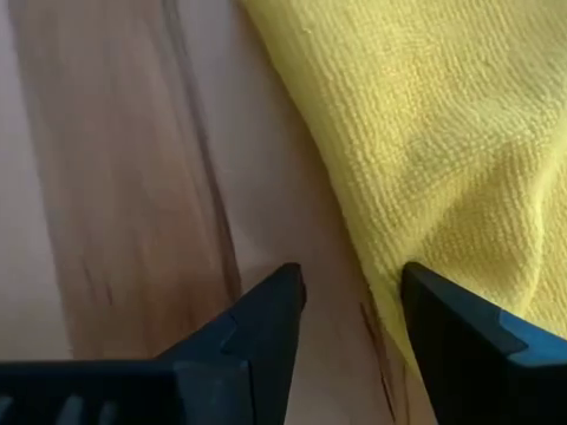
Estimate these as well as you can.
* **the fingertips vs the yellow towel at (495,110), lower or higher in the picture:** Lower.
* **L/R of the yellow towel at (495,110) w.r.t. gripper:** Right.
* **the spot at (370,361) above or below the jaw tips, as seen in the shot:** Below.
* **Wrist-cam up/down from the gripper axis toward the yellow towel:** Up.
